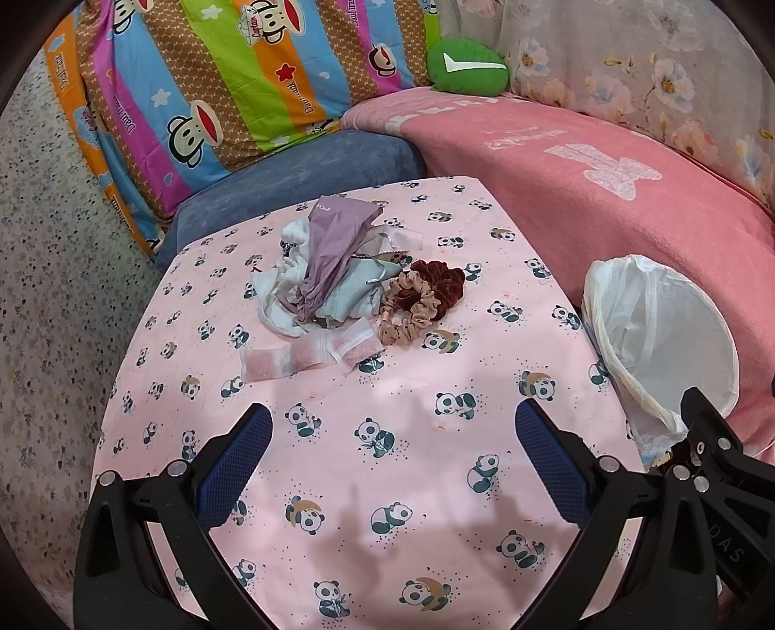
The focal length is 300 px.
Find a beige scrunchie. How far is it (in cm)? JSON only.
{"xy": [424, 311], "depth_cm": 27.6}
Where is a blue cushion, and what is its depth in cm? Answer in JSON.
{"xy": [343, 160], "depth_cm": 72.0}
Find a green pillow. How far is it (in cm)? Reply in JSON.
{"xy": [461, 66], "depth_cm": 87.7}
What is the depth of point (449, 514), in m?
0.185
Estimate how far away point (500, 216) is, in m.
0.412
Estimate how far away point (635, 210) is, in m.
0.328
